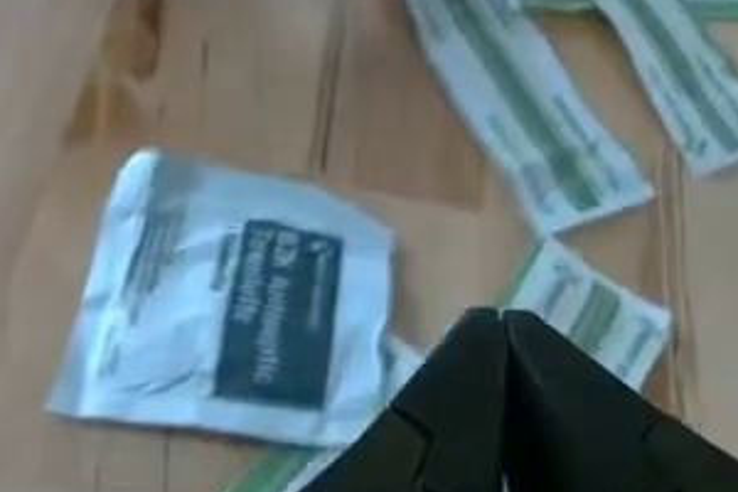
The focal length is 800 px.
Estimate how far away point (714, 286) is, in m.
0.186
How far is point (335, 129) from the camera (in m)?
0.178
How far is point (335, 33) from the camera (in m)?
0.190
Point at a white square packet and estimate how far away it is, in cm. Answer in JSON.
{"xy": [232, 296], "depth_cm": 15.2}
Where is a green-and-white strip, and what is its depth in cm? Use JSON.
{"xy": [586, 301], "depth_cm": 17.2}
